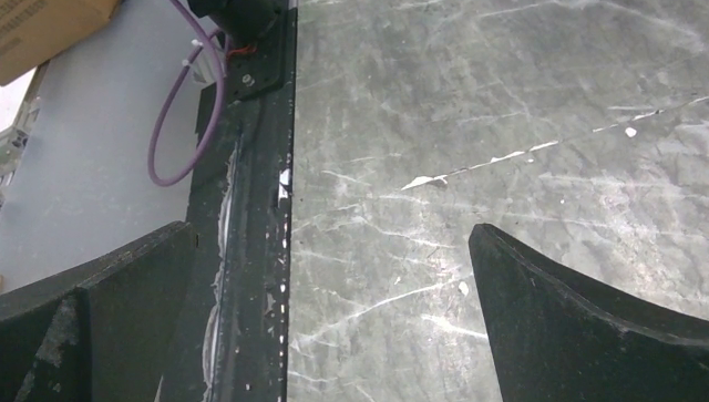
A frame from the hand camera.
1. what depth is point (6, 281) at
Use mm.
The camera is 578 mm from point (6, 281).
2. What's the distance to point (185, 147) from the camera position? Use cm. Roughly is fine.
Close to 52 cm.
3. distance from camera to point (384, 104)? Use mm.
Around 408 mm.
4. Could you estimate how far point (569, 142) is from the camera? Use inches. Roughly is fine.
The depth is 12 in.
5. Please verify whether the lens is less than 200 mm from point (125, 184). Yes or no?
No.
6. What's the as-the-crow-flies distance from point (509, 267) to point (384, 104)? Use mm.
About 308 mm.
